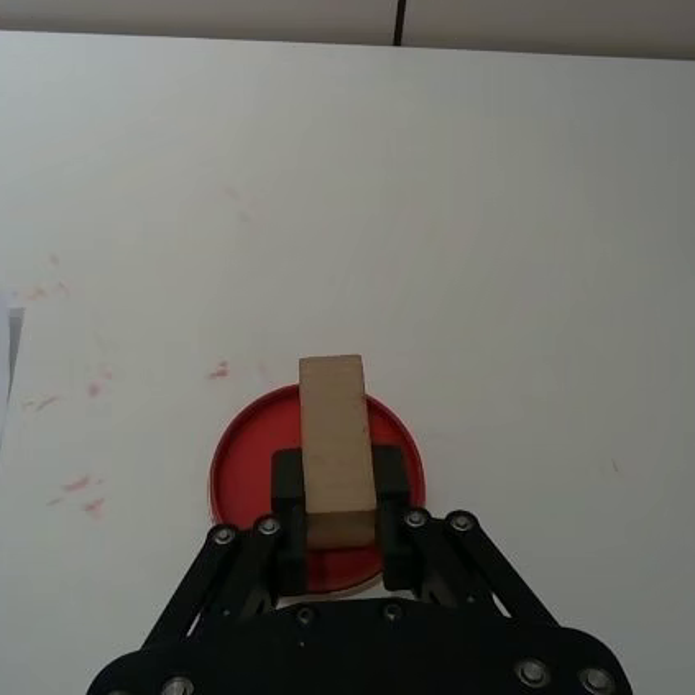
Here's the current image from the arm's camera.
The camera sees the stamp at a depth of 16.4 cm.
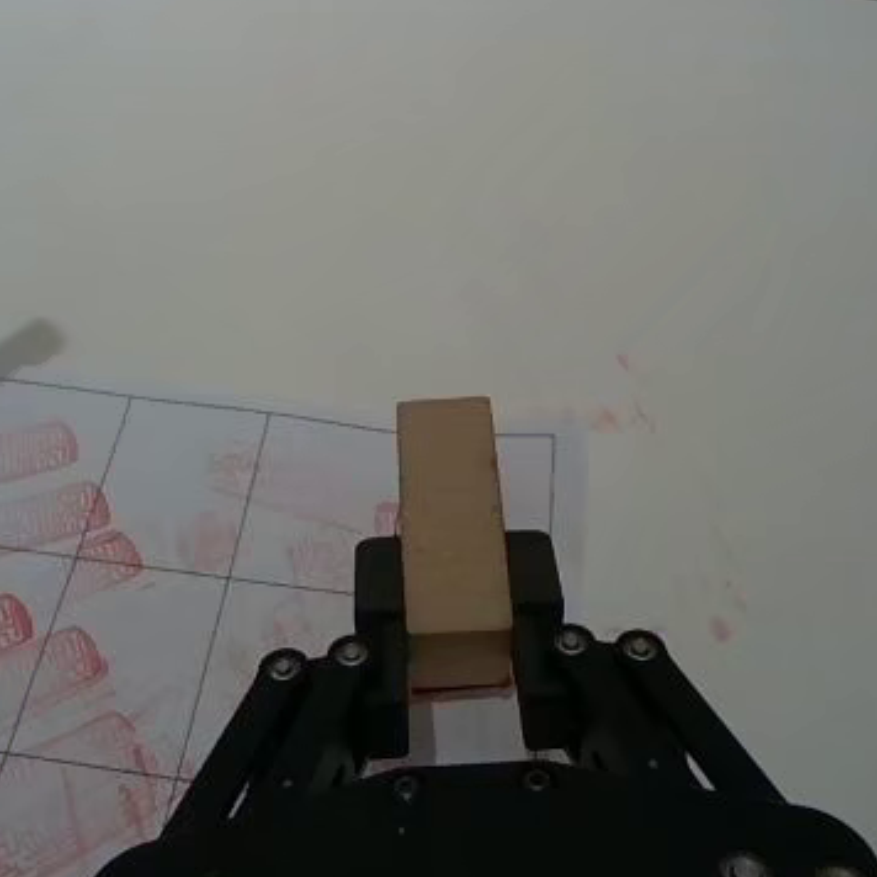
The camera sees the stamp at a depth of 16.5 cm.
